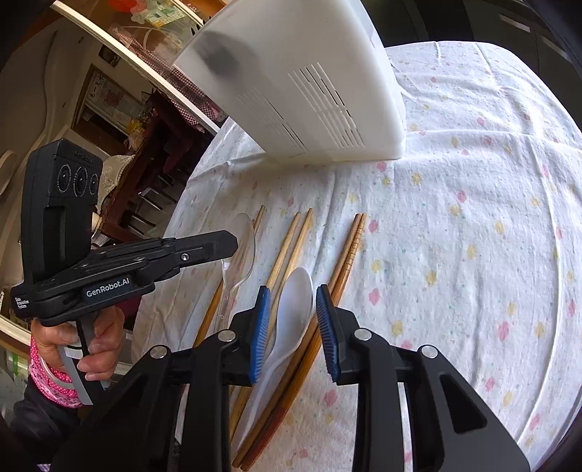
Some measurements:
The distance between the camera and point 448,230 comes out to 0.115 m.
Of point 338,56 and point 390,301, the one farther from the camera is point 390,301.
Point 431,204 has a depth from the camera of 0.128 m.
Relative to the camera, point 316,102 sits at a depth of 0.131 m.
Along the camera's viewing axis, point 201,288 is 0.225 m out.
